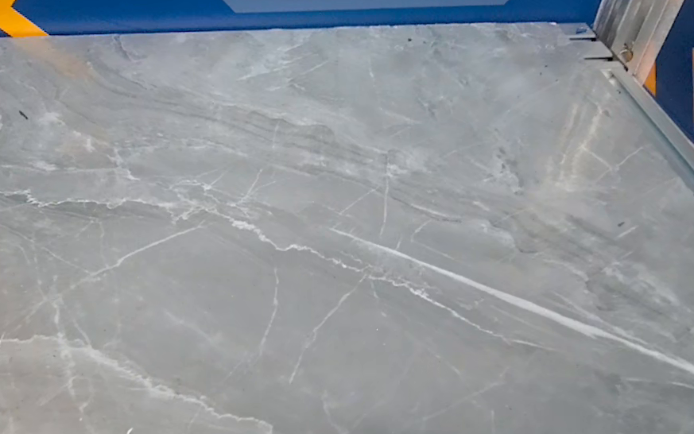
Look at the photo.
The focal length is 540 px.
Pixel (110, 412) sits 18.5 centimetres from the camera.
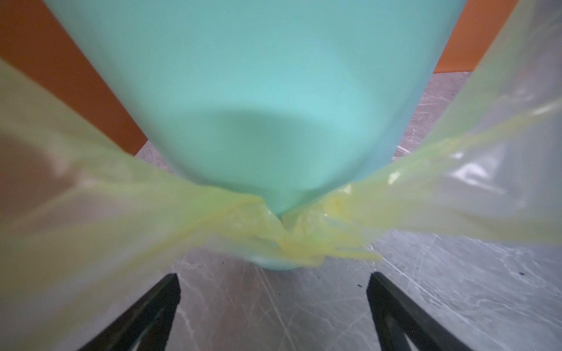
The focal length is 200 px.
Pixel (504, 287) sits 13.8 centimetres from the camera.
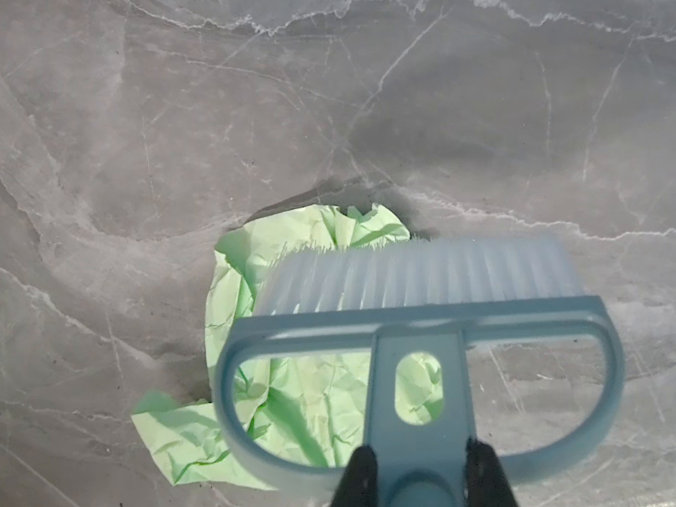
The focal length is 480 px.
Pixel (435, 340) sits 10.9 centimetres from the camera.
